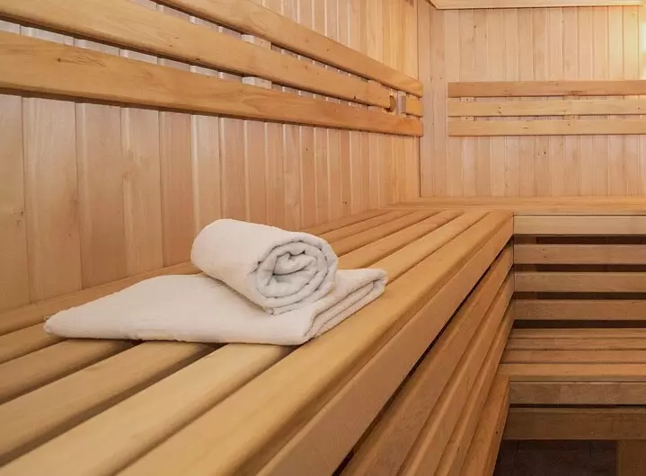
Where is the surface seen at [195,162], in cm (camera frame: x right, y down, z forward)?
(-35, -21, 229)

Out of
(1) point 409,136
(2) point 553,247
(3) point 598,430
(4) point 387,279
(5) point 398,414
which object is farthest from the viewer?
(1) point 409,136

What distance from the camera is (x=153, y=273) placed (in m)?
1.99

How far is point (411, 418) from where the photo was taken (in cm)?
159

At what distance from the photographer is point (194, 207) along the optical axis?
2273 mm

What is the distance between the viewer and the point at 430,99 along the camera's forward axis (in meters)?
5.12

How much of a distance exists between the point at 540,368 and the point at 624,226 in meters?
0.85

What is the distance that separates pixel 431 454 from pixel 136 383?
872 millimetres

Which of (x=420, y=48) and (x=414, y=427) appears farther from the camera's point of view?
(x=420, y=48)

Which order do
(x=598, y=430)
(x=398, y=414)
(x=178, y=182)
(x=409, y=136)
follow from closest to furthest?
(x=398, y=414)
(x=178, y=182)
(x=598, y=430)
(x=409, y=136)

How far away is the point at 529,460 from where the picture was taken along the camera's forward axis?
4219mm

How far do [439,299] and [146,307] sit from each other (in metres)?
0.72

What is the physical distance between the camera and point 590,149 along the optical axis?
16.6 ft

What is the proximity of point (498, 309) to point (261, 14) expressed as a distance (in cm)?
134

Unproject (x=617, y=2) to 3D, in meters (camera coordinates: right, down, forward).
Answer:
(1.67, -1.33, 4.75)

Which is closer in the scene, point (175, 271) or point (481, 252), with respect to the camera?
point (175, 271)

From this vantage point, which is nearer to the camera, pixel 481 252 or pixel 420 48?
pixel 481 252

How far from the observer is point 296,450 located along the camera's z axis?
2.91ft

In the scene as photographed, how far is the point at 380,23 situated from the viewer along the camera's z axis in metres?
4.23

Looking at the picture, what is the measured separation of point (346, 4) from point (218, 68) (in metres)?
1.48

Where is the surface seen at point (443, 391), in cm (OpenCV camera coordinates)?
(29, 37, 201)

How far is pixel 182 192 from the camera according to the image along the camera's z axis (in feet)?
7.25

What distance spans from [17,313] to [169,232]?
25.4 inches
